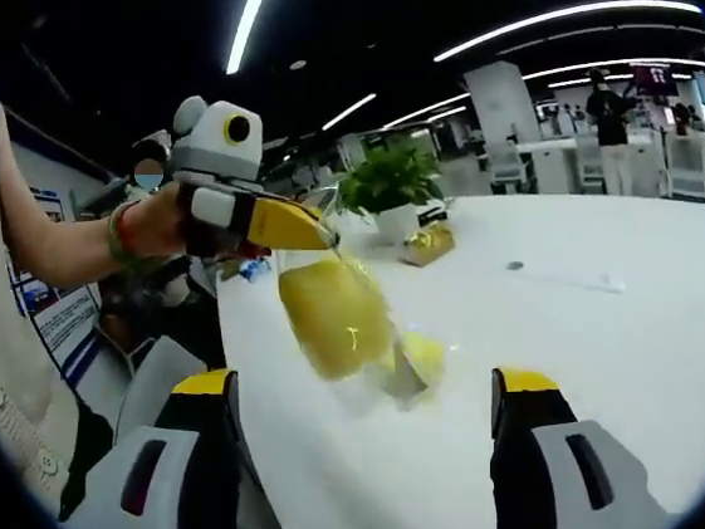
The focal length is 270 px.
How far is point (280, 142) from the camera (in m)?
5.136
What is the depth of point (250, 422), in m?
0.333
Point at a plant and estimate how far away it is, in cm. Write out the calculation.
Location: (393, 179)
Endpoints: (383, 149), (393, 208)
Span in pixels = sqrt((393 - 383)**2 + (208 - 149)**2) = 60 px
Actual span ~ 18.9 cm
Depth = focal length * actual span / span in pixels = 270 * 18.9 / 60 = 85.0 cm
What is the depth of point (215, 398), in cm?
7.6
